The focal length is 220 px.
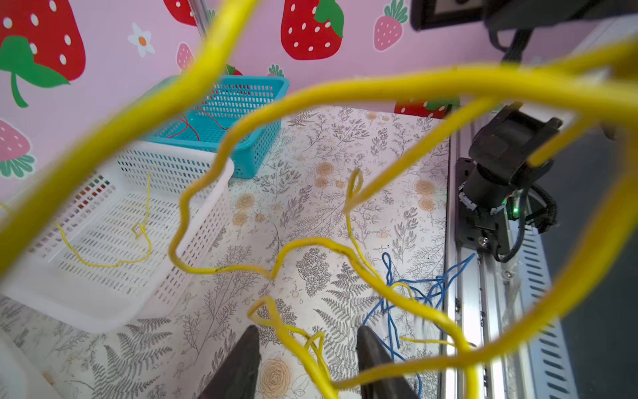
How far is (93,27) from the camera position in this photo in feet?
1.520

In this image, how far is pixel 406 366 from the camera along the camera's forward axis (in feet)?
0.240

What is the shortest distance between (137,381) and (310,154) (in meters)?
0.459

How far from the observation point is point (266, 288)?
0.343m

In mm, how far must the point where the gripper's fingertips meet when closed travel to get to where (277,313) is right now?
245

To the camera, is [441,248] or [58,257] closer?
[441,248]

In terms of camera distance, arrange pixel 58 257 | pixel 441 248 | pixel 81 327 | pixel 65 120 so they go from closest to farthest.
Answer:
pixel 81 327, pixel 441 248, pixel 58 257, pixel 65 120

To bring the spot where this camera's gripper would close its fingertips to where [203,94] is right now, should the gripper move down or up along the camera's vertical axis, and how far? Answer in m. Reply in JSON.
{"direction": "up", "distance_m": 0.074}

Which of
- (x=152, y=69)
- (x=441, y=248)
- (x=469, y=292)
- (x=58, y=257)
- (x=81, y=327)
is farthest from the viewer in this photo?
(x=152, y=69)

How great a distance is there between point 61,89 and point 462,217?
2.587 ft

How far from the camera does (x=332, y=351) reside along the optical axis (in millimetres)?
287

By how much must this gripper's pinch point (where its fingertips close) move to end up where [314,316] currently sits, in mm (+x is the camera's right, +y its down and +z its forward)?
(7, 89, 220)

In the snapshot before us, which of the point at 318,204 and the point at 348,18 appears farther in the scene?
the point at 348,18

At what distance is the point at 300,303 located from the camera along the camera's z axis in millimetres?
327

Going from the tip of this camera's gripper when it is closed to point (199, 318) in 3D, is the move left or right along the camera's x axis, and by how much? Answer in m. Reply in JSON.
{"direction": "left", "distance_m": 0.161}

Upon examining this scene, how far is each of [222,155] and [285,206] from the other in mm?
343

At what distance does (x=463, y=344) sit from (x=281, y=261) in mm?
303

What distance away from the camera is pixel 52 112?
1.433ft

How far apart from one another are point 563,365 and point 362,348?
35.0 centimetres

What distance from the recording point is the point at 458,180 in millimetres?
425

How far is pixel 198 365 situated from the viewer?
291 millimetres

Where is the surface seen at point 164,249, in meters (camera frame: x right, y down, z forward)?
(-0.256, 0.065, 0.395)

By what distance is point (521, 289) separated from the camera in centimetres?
31.0

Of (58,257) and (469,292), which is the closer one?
(469,292)

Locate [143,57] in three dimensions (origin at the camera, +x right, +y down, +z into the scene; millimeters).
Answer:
(-416, -356, 559)

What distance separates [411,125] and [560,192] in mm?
300

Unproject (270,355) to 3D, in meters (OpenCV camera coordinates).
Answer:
(-0.051, 0.177, 0.291)
